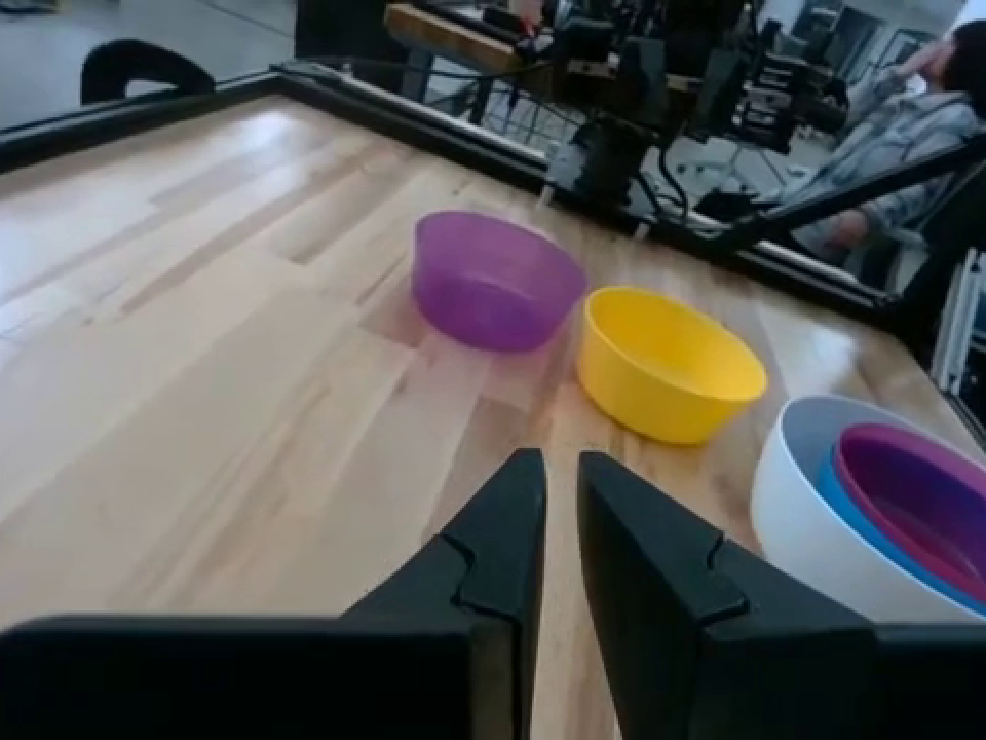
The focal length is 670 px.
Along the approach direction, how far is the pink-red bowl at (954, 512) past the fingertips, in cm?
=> Estimated 23 cm.
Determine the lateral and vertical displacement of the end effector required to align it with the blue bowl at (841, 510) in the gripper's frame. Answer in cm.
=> To center the blue bowl at (841, 510) on the tool axis, the gripper moves 15 cm to the right and 11 cm down.
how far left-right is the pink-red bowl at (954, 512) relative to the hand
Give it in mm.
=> Probably 245 mm to the right.
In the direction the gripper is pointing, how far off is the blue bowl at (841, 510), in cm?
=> The blue bowl at (841, 510): 18 cm.
